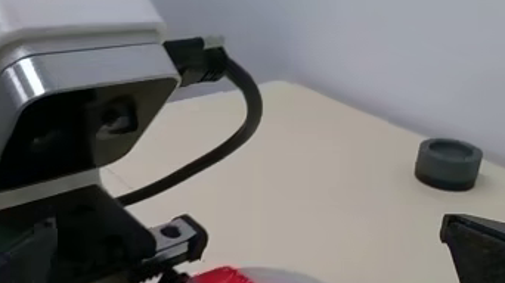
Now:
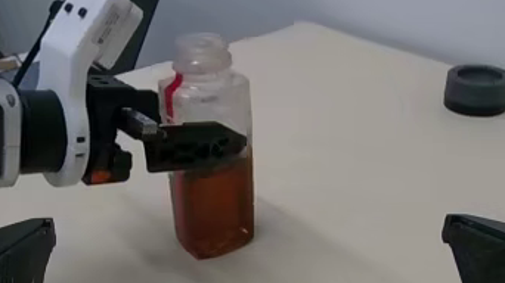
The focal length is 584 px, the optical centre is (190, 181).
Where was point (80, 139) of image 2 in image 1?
moved
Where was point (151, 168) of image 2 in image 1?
moved
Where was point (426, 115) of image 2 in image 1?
[397, 185]
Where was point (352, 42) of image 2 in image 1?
[327, 102]
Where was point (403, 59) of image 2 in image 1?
[377, 125]
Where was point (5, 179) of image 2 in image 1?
moved
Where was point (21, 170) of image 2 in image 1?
moved
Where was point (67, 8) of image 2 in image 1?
moved
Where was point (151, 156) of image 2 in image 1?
moved
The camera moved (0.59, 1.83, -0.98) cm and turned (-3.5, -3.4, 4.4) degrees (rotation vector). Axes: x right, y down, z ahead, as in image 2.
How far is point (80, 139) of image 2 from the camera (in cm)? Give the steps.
Same point in image 1: it moved, so can't triangulate
Depth by eye ≈ 31.0 cm
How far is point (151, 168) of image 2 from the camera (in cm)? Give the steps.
Same point in image 1: it moved, so can't triangulate
Depth by eye ≈ 34.8 cm
